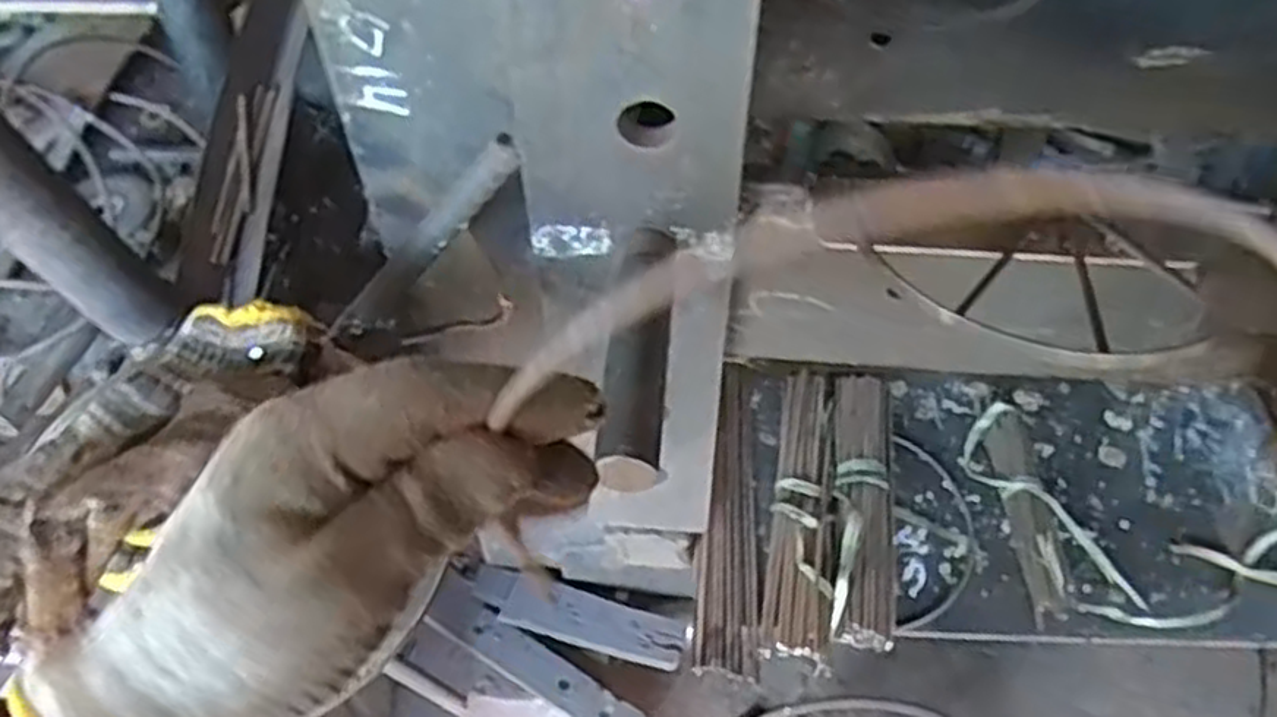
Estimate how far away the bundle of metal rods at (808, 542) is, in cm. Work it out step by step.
Opposite edges: (806, 368), (792, 656)
Real size: about 30.3 cm
Size in pixels = sqrt((806 - 792)^2 + (656 - 368)^2) = 288 px
Focal length: about 1020 px
Distance from the camera = focal length * real size / size in pixels = 1020 * 30.3 / 288 = 107.3 cm
